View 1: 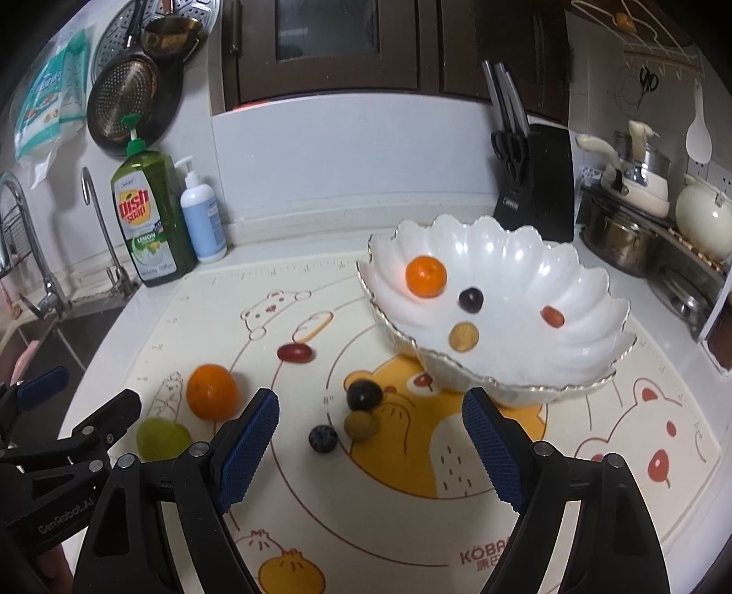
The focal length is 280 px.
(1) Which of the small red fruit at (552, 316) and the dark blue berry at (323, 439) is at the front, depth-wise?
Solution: The dark blue berry
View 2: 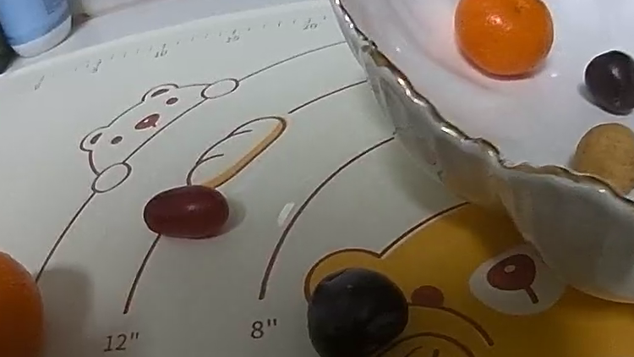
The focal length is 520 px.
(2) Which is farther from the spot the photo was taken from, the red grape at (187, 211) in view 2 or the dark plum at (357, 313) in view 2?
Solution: The red grape
